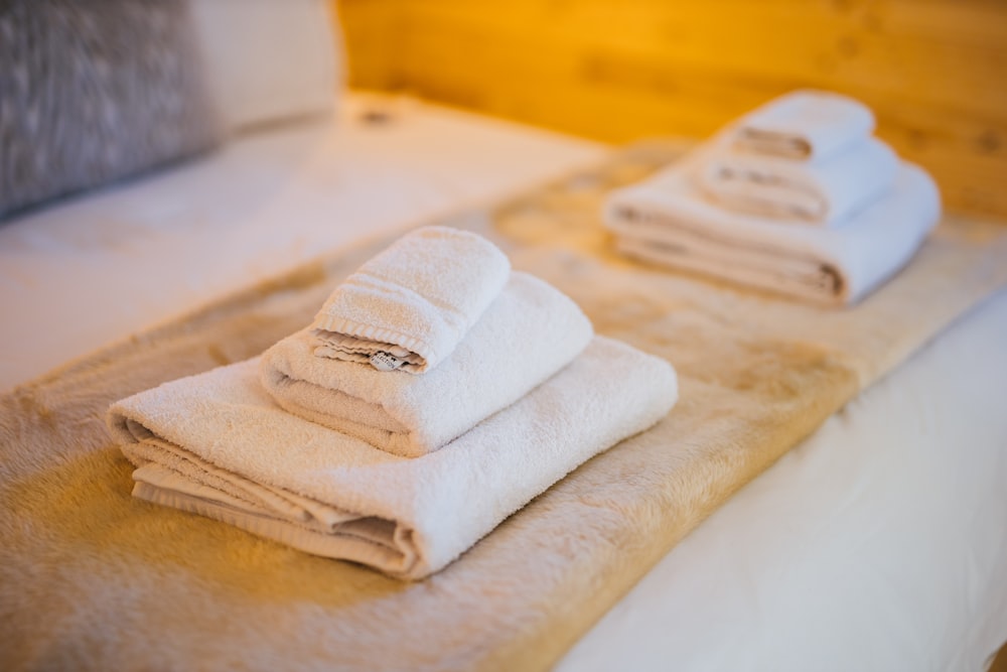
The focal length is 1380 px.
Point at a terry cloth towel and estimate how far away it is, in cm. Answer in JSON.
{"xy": [366, 482], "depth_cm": 87.7}
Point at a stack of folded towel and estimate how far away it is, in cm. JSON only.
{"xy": [399, 412], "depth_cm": 91.1}
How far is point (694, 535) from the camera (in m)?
0.968
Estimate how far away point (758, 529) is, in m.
0.978
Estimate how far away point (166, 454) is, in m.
0.948
